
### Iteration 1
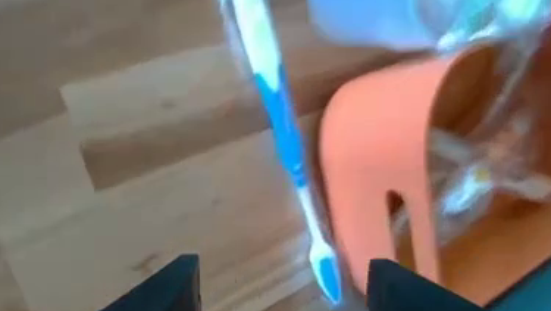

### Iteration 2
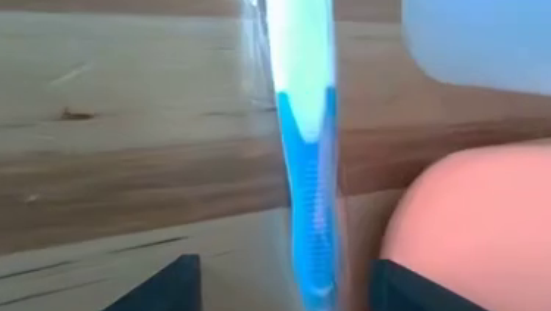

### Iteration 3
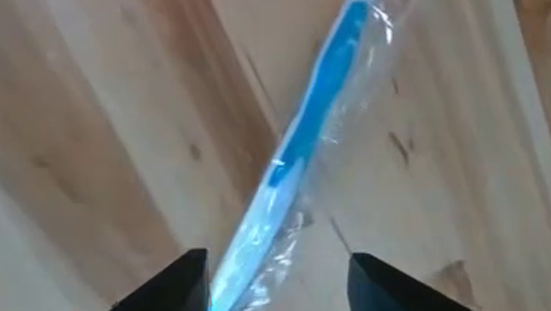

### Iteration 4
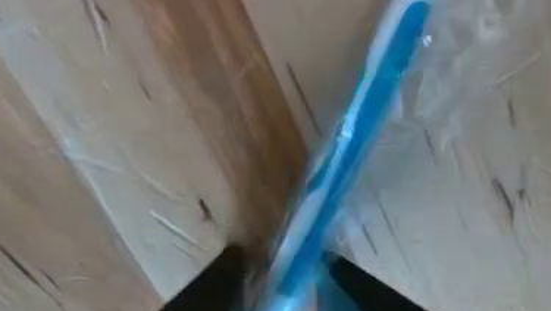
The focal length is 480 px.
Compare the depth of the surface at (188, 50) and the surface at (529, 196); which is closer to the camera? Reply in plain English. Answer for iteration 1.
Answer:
Going with the surface at (188, 50).
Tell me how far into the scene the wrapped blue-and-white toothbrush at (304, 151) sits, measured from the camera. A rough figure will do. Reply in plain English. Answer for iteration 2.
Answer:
4 in or so.
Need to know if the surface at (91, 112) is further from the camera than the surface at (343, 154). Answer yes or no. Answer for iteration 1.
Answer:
no
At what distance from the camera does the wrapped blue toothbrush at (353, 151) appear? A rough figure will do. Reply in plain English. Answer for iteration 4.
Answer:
It's about 4 in away.
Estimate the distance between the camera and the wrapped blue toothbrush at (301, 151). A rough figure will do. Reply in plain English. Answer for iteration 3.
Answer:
Its depth is about 6 in.
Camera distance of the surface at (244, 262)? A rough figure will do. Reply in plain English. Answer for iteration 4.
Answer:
The camera is 4 in from the surface at (244, 262).
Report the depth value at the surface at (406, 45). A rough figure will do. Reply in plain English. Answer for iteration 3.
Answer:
It's about 6 in away.
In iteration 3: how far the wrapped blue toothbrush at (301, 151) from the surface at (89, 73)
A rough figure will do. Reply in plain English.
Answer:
About 3 in.
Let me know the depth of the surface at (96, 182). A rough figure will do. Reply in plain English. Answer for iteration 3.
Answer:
Approximately 6 in.
